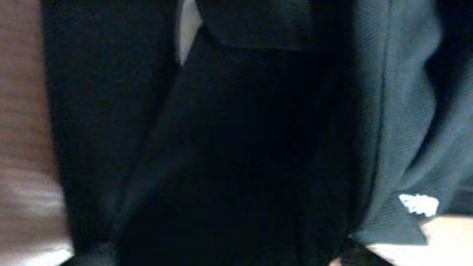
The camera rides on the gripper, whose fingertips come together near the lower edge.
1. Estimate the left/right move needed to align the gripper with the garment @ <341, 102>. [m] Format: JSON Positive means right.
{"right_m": 0.040}
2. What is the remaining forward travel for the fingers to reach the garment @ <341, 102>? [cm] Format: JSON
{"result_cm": 2.8}
